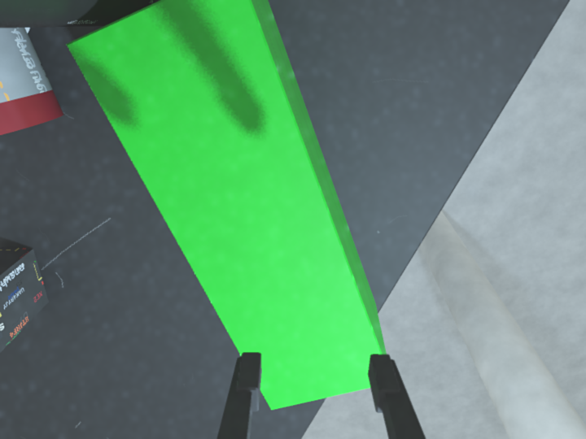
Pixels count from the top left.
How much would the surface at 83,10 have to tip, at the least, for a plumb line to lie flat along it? 0°
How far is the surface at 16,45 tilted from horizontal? 82°
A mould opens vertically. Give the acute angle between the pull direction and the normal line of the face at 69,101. 0°
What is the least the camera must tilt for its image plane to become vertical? 64°
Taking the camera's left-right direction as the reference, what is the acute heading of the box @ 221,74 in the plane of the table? 69°
